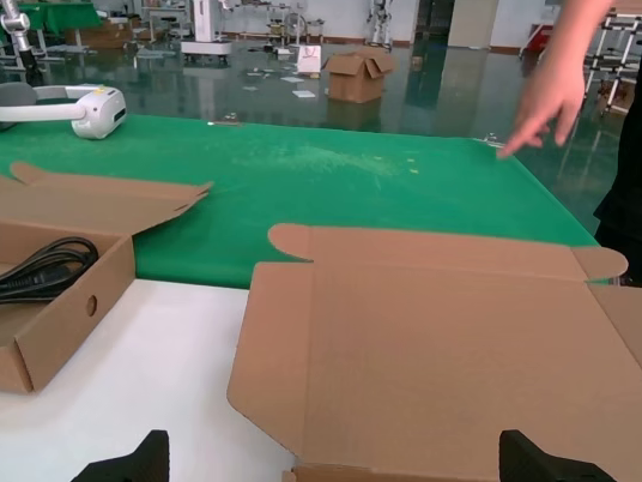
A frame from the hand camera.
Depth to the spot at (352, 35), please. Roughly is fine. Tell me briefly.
The depth at the spot at (352, 35) is 18 feet.

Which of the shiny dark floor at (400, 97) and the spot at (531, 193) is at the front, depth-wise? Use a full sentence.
In the depth comparison of the shiny dark floor at (400, 97) and the spot at (531, 193), the closer one is the spot at (531, 193).

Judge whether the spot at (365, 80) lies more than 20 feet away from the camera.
Nope.

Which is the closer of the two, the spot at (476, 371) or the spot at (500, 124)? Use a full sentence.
In this photo, of the spot at (476, 371) and the spot at (500, 124), the one closer to the camera is the spot at (476, 371).

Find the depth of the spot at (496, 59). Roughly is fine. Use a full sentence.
Seen from the camera, the spot at (496, 59) lies at a depth of 18 feet.

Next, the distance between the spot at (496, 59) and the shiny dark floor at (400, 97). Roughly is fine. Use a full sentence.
A string stretched from the spot at (496, 59) to the shiny dark floor at (400, 97) would measure 7 feet.

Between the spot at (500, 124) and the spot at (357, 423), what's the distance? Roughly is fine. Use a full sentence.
The straight-line distance between the spot at (500, 124) and the spot at (357, 423) is 12 feet.

